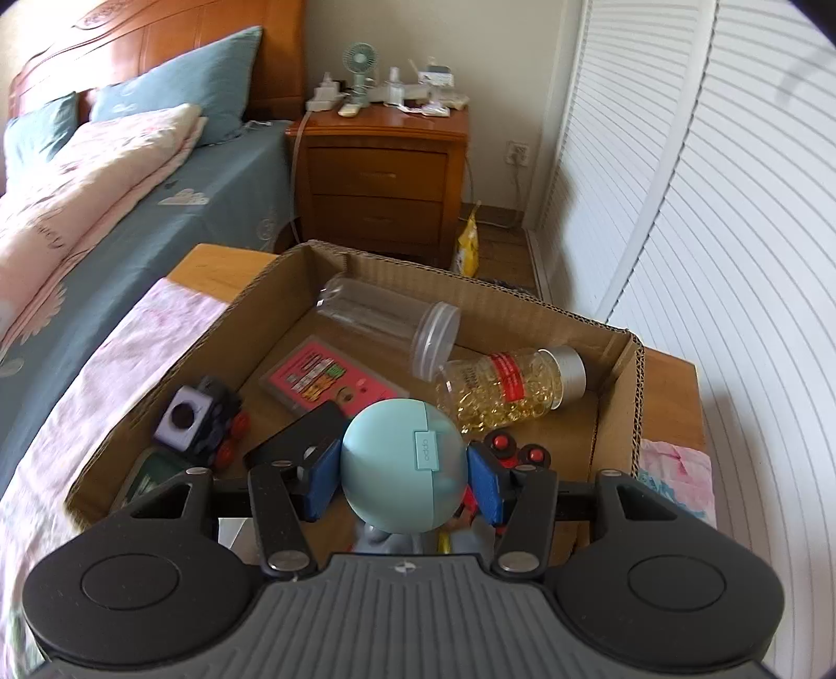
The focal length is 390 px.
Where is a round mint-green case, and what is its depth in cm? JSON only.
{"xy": [403, 466], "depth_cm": 12.4}
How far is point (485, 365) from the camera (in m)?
0.22
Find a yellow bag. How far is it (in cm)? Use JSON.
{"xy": [468, 245], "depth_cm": 87.9}
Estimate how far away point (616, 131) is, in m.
0.67
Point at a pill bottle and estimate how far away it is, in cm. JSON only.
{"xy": [512, 389], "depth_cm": 21.5}
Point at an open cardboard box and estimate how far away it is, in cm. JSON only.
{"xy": [616, 376], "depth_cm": 23.8}
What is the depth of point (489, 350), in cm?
28.1
